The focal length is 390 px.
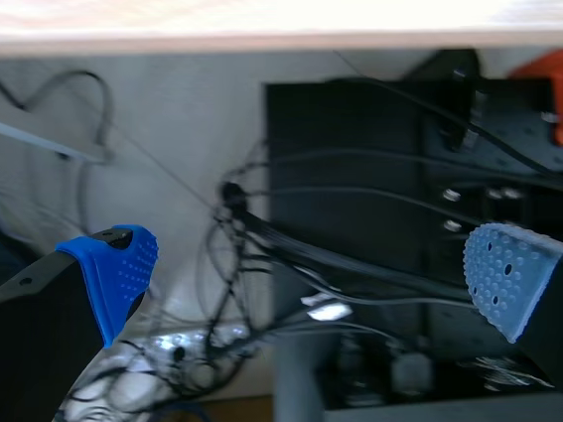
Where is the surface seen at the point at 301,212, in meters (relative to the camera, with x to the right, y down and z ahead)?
(0.020, 0.002, 0.393)

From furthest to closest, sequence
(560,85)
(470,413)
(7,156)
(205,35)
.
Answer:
(7,156) > (560,85) > (470,413) > (205,35)

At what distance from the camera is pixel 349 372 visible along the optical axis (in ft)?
1.198

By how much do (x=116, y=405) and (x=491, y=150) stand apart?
0.890 metres

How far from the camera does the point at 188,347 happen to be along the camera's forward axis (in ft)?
2.840

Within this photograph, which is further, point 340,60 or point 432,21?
point 340,60

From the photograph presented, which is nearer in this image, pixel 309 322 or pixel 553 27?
pixel 553 27

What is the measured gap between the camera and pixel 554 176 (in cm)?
38.6

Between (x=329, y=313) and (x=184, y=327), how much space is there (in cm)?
58.9

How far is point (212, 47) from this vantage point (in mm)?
164

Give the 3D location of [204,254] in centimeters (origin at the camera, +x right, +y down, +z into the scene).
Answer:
(-17.5, 9.9, 88.1)

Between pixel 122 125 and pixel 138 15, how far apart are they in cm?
78.0

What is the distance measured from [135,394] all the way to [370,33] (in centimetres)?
92.3

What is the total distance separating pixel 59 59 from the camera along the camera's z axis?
0.855 meters

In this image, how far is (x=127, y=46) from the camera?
161 millimetres

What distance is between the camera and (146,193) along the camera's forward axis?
0.872 metres

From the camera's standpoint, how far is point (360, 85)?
39.3cm

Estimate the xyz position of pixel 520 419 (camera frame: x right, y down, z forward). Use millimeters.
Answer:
(210, 183, 334)

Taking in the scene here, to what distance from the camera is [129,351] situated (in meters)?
0.853

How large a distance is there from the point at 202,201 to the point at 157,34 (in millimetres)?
739

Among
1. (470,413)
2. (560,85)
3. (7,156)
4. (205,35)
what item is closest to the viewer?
(205,35)

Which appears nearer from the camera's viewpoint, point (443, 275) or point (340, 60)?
point (443, 275)

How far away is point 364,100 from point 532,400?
31.4cm
